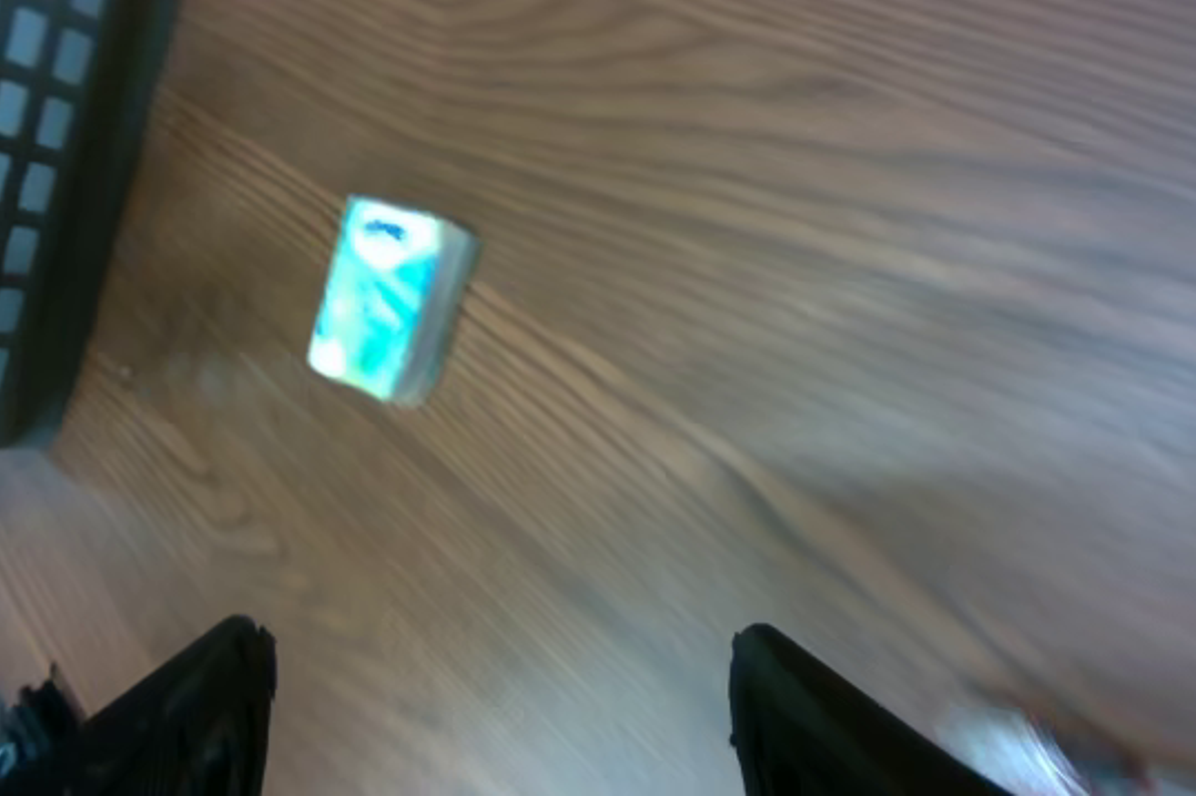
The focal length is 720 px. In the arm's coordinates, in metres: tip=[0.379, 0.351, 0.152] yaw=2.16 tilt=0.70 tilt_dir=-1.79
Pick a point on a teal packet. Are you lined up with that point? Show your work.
Teal packet: pixel (402, 260)
Where the gripper would land if it went straight down: (766, 524)
Gap right in the picture ≈ -0.132 m
Gap up in the picture ≈ 0.097 m
Picture right, in the arm's axes = (cos(yaw), sin(yaw)) = (cos(2.16), sin(2.16)) = (-0.556, 0.831)
Picture up, in the arm's axes = (-sin(yaw), cos(yaw)) = (-0.831, -0.556)
Move = gap right × picture right + gap up × picture up = -0.132 × (-0.556, 0.831) + 0.097 × (-0.831, -0.556) = (-0.007, -0.164) m
Target = tip + move = (0.379, 0.351) + (-0.007, -0.164) = (0.372, 0.187) m
Length of the move = √((-0.007)² + (-0.164)²) = 0.164 m
Lined up (within 0.02 m)? 0.164 ≥ 0.02, so no
